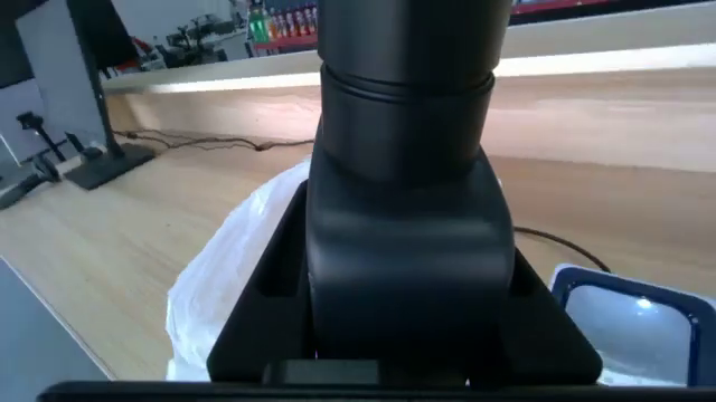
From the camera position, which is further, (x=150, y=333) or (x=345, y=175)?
(x=150, y=333)

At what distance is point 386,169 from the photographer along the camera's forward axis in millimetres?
67

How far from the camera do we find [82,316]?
0.448m

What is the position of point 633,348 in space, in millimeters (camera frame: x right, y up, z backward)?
(168, -89, -214)

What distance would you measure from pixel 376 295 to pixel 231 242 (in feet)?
0.978

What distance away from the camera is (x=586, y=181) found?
1.487 ft

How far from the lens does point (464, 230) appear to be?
64 mm

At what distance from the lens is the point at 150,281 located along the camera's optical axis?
47.5 cm

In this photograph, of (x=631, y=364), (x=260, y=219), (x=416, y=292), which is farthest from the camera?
(x=260, y=219)

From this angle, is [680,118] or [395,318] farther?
[680,118]

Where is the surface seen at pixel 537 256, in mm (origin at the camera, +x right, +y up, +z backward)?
(188, -58, -369)

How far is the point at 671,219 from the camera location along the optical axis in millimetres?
375

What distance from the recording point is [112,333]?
41.0cm

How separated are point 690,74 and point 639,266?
207 millimetres

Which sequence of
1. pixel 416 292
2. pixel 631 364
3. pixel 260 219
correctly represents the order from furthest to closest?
pixel 260 219
pixel 631 364
pixel 416 292

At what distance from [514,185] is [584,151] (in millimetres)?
97

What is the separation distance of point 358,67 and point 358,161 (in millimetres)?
17

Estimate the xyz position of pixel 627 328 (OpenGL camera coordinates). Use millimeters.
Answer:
(171, -80, -224)

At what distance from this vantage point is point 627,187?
431 millimetres

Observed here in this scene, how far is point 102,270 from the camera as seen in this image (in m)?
0.525

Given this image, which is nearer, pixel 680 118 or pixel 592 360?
pixel 592 360

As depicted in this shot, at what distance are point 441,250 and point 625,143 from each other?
19.24 inches
